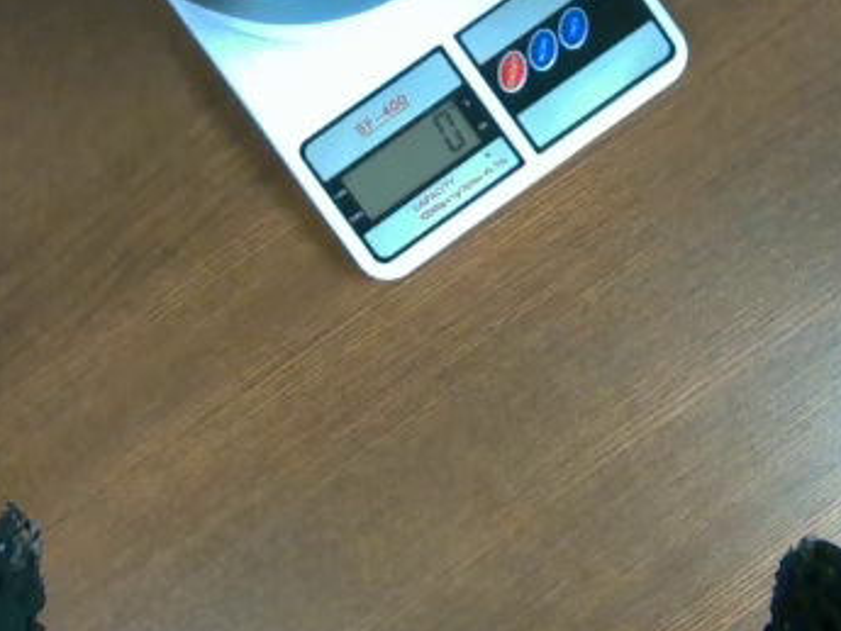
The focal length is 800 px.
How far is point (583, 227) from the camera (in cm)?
31.5
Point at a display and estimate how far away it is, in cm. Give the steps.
Pixel: (437, 137)
Edges: (357, 199), (465, 120)
Apparent size = √((465 − 357)² + (199 − 120)²) = 134 px
Physical size ≈ 5.1 cm
Distance from the camera = focal length × physical size ÷ apparent size = 800 × 5.1 ÷ 134 = 30.4 cm
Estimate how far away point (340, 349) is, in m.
0.31
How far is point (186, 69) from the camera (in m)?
0.33
